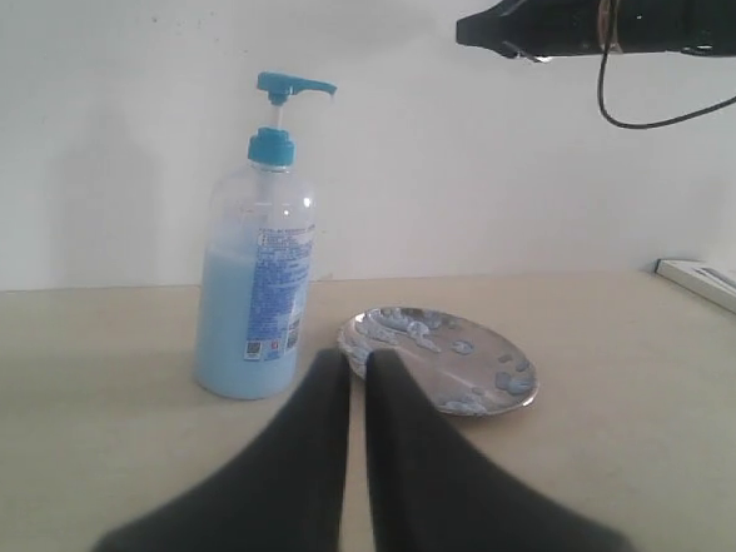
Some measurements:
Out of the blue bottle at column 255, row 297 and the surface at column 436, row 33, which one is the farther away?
the surface at column 436, row 33
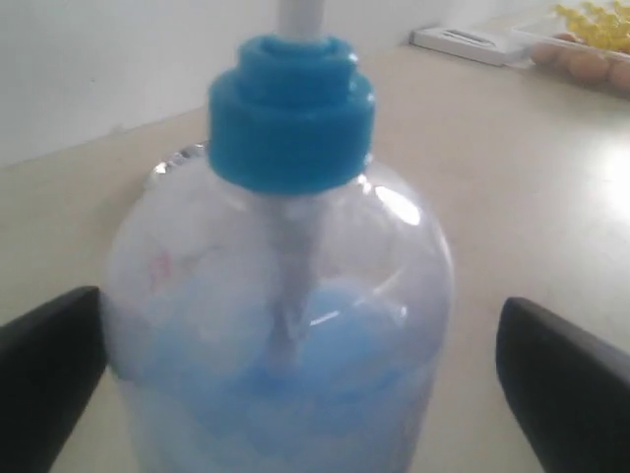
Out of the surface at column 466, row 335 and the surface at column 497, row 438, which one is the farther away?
the surface at column 466, row 335
